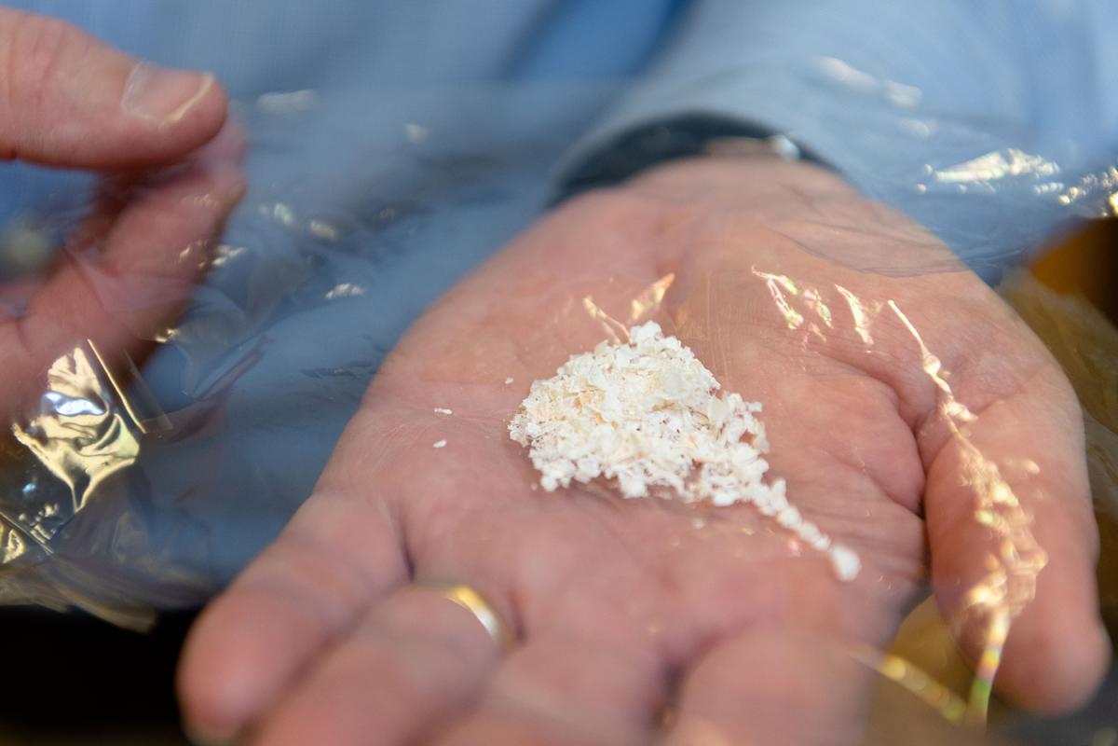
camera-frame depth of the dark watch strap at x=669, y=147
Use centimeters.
Approx. 26.6 centimeters.

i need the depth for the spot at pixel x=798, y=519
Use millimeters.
Approx. 164 millimeters.

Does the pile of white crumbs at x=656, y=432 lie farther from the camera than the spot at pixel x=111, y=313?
No.

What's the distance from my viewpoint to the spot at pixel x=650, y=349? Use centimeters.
Approx. 19.0 centimeters.

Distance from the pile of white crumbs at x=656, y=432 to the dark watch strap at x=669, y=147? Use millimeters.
Approx. 109 millimeters.

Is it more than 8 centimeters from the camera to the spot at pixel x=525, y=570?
Yes.

